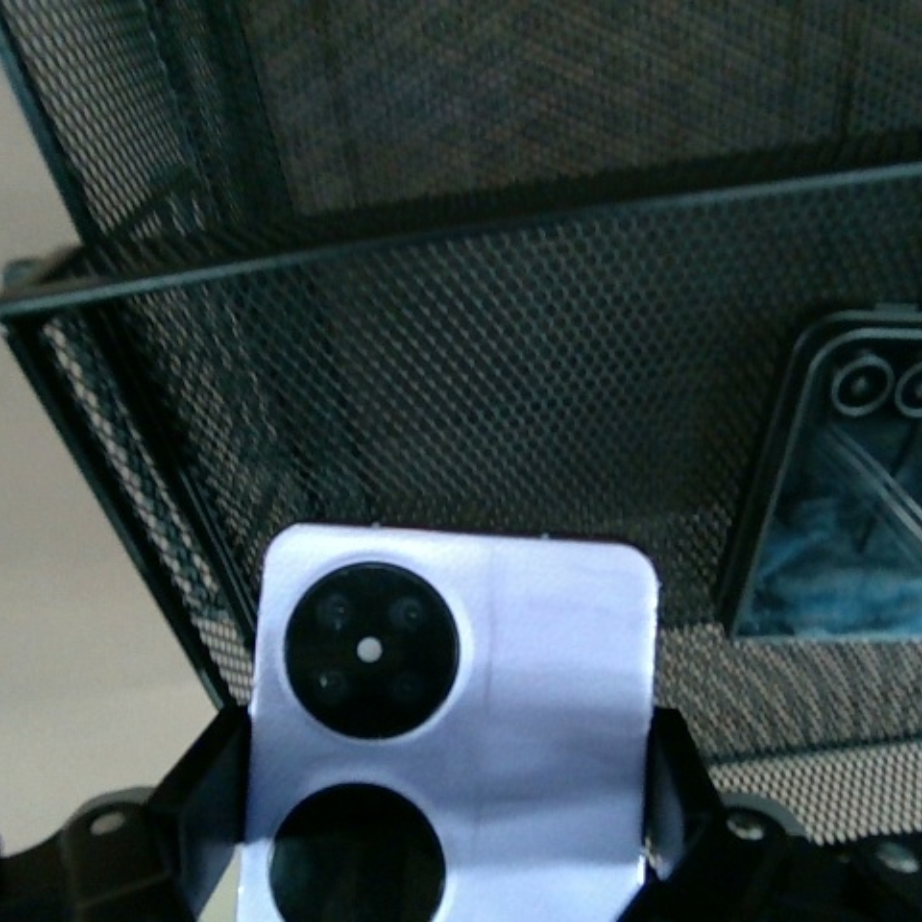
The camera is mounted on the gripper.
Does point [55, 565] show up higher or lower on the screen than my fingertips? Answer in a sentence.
Point [55, 565] is higher in the photo.
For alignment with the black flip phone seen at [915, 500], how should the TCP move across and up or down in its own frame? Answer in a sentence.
In the tool frame, pointing the fingers straight at the black flip phone seen at [915, 500] calls for a shift of 108 mm right and 49 mm up.
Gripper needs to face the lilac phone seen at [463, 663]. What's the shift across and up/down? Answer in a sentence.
Depth aside, aligning with the lilac phone seen at [463, 663] needs a move of 3 mm right and 24 mm up.
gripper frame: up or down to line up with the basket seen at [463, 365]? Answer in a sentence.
To aim directly at the basket seen at [463, 365], the end effector must shift, in its own frame, up.
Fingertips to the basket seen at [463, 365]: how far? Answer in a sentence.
The distance separating the basket seen at [463, 365] from the fingertips is 159 mm.
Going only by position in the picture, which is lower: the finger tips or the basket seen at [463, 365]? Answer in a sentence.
In the picture, the finger tips appear lower than the basket seen at [463, 365].
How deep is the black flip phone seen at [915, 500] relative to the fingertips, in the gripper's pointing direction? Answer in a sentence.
The along-axis distance from the fingertips to the black flip phone seen at [915, 500] works out to 16 mm.
